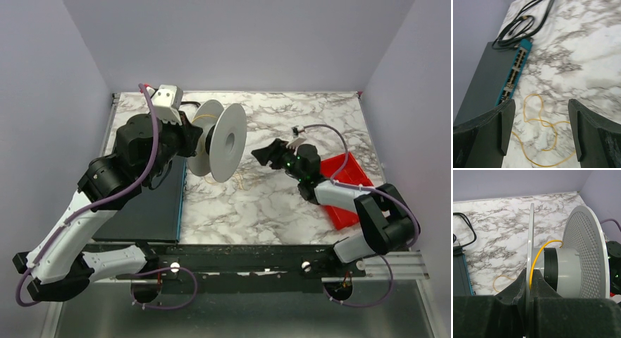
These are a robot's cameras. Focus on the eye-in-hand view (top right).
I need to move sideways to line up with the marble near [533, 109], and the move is 2.6 cm left.
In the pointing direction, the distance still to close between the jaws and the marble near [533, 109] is 9.4 cm.
